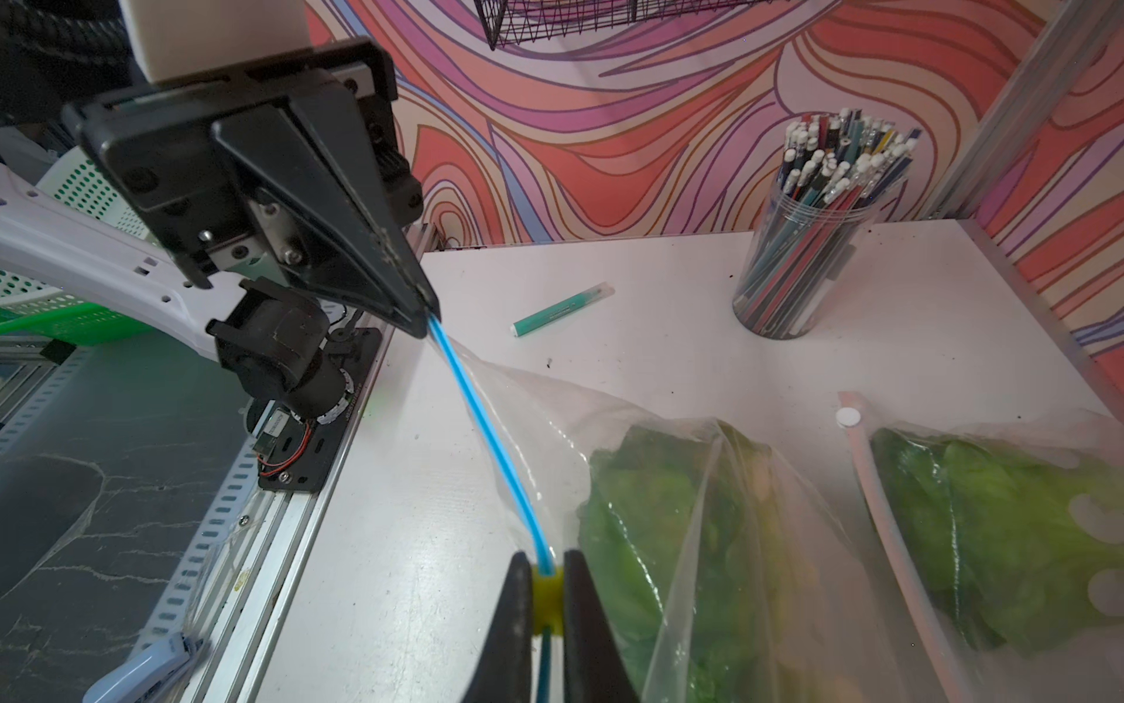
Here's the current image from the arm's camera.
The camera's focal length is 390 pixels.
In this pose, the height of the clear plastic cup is 14 cm.
